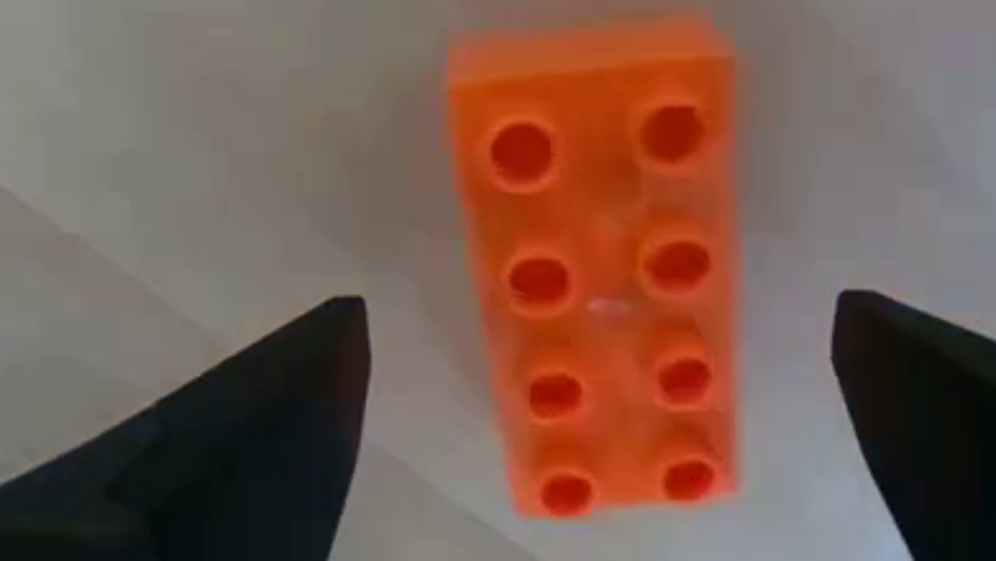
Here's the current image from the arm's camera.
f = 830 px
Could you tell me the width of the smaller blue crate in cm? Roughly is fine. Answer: This image doesn't seem to have a smaller blue crate in it.
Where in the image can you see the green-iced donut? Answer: I don't see any green-iced donut in this image.
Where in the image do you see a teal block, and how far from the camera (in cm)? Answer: There isn't a teal block in this view.
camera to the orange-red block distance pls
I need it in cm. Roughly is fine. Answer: About 10cm
